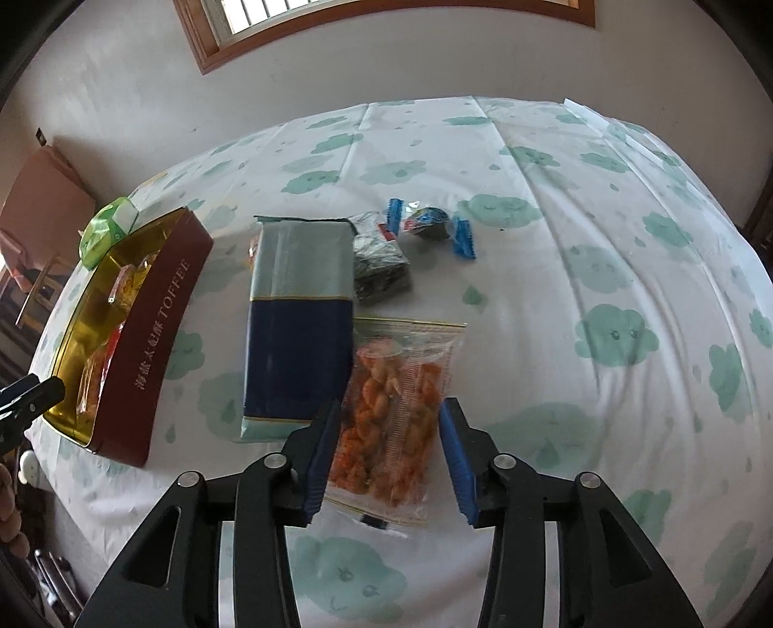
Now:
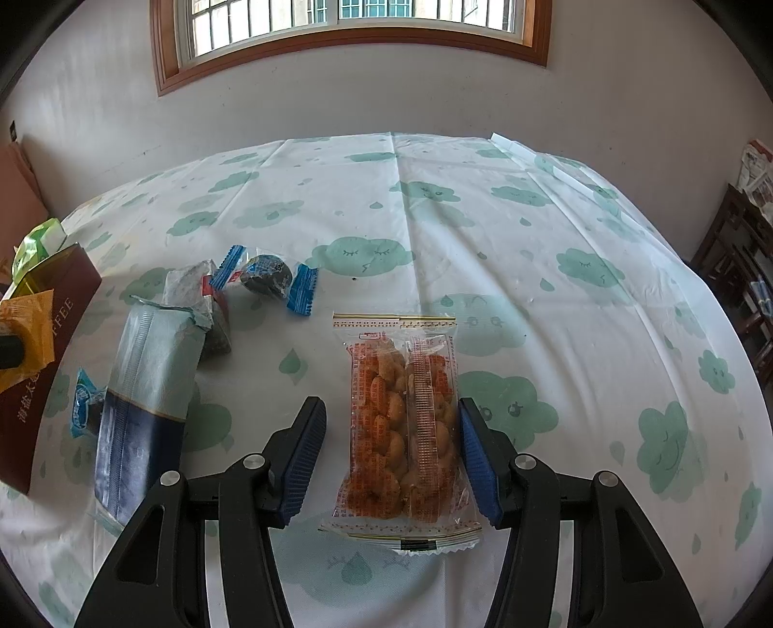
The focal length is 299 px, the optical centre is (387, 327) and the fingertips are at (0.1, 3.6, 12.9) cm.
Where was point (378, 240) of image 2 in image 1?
[508, 198]
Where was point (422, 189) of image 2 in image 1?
[527, 154]
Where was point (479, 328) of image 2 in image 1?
[601, 272]
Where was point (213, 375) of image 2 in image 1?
[403, 308]
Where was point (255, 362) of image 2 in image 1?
[438, 296]
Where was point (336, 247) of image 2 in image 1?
[477, 203]
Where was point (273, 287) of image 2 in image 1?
[446, 234]
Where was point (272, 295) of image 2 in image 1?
[443, 241]
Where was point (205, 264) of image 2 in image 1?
[372, 214]
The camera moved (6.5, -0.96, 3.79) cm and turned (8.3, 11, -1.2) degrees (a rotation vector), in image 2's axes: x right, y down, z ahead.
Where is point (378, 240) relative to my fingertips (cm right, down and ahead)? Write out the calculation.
Match in image 1: (508, 198)
Lens distortion: too large to triangulate
Depth ≈ 20.9 cm
Right of the camera ≈ -0.7 cm
Down from the camera ≈ -6.3 cm
From the fingertips = (right, down, depth) - fingertips = (-0.7, -6.3, 20.9) - (0.1, 3.6, 12.9) = (-0.8, -9.9, 8.0) cm
Between the fingers? no
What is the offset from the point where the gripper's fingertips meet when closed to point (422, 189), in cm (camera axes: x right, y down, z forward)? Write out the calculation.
Match in image 1: (527, 154)
Lens distortion: too large to triangulate
Depth ≈ 26.8 cm
Right of the camera ≈ 3.5 cm
Down from the camera ≈ -13.5 cm
From the fingertips = (right, down, depth) - fingertips = (3.5, -13.5, 26.8) - (0.1, 3.6, 12.9) = (3.4, -17.1, 13.9) cm
Between the fingers? no
